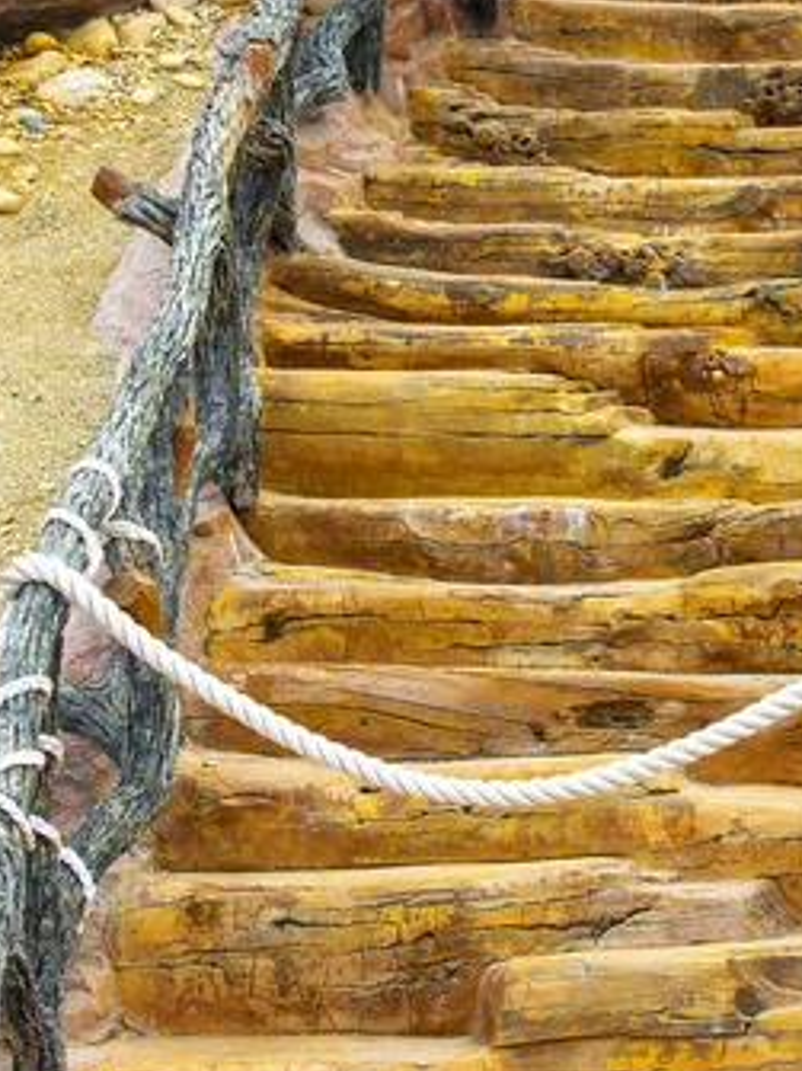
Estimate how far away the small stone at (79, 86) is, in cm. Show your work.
Opposite edges: (37, 100), (110, 78)
Actual size ≈ 20.8 cm
Apparent size = sqrt((110 - 37)^2 + (100 - 78)^2) = 76 px
Focal length ≈ 2220 px
Depth = focal length * actual size / apparent size = 2220 * 20.8 / 76 = 607.6 cm
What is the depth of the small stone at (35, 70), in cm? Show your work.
Opposite edges: (3, 78), (69, 62)
Actual size ≈ 18.8 cm
Apparent size = sqrt((69 - 3)^2 + (78 - 62)^2) = 68 px
Depth = focal length * actual size / apparent size = 2220 * 18.8 / 68 = 613.8 cm
